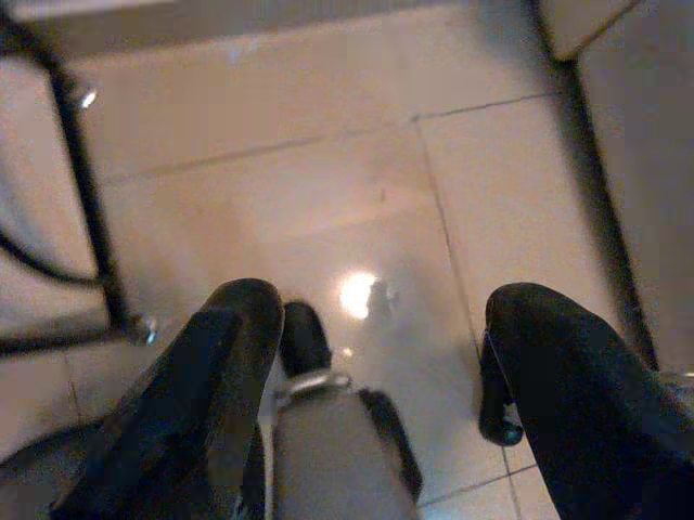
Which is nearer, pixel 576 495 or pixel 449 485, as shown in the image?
pixel 576 495

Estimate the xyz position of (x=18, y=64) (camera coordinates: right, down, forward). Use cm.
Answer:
(-41.1, -24.2, 54.0)

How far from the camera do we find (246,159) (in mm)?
633

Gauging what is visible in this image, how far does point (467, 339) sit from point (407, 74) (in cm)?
41.1

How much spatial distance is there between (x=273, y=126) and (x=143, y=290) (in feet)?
0.969

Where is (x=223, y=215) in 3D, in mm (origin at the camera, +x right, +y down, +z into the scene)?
(-181, -64, 623)

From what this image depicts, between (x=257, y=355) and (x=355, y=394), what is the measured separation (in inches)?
9.02

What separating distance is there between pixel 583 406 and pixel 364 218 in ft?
1.932

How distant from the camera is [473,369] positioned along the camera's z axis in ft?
2.159

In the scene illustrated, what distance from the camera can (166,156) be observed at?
617mm

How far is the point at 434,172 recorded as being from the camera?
67.0cm

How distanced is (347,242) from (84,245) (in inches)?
13.49

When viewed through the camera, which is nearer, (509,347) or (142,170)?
(509,347)

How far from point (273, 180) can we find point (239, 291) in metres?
0.567

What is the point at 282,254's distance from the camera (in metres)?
0.632

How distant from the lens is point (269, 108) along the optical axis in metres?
0.641

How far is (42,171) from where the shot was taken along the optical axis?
53.8cm

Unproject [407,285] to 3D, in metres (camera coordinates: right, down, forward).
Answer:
(0.081, 0.037, 0.652)

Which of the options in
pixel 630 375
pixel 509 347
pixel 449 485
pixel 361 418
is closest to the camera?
pixel 630 375

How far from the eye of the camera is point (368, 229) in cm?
64.9

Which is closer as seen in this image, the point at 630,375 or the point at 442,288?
the point at 630,375

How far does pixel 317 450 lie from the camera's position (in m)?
0.229

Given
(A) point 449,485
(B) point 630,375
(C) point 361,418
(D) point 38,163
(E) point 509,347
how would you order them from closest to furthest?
(B) point 630,375
(E) point 509,347
(C) point 361,418
(D) point 38,163
(A) point 449,485
